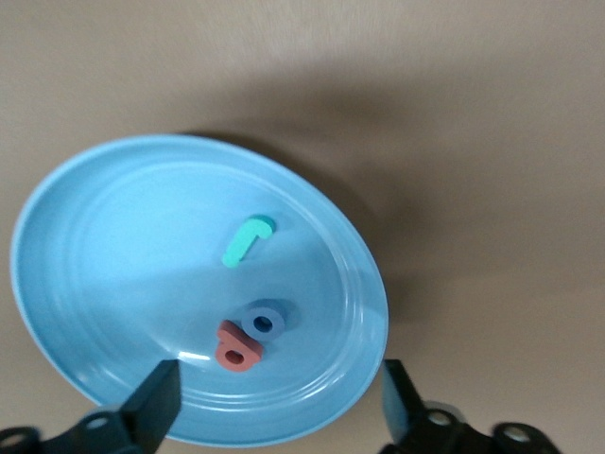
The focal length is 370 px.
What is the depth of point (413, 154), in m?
0.173
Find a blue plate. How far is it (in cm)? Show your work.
Position in the image: (85, 237)
Edges: (24, 207), (376, 372)
Apparent size = √((376 − 24)² + (372 − 207)²) = 389 px
Physical size ≈ 19.1 cm
Depth = focal length × physical size / apparent size = 370 × 19.1 / 389 = 18.2 cm
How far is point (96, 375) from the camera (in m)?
0.222
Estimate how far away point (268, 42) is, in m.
0.157
